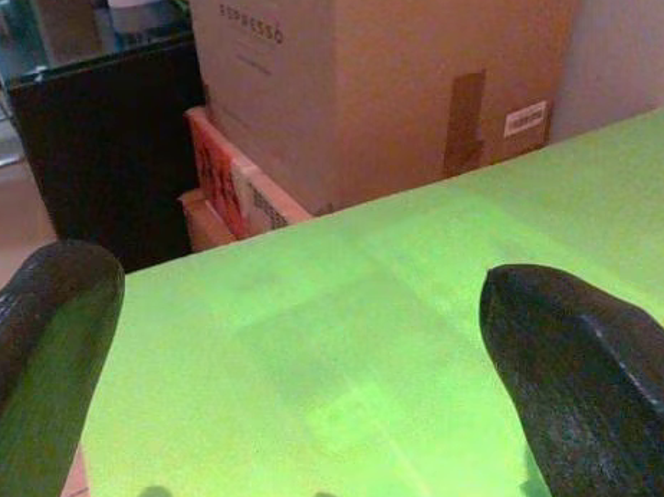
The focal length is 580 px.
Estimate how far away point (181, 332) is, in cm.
36.6
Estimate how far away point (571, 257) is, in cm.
40.5
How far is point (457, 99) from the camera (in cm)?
57.9
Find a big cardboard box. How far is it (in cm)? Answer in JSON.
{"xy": [384, 10], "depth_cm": 48.9}
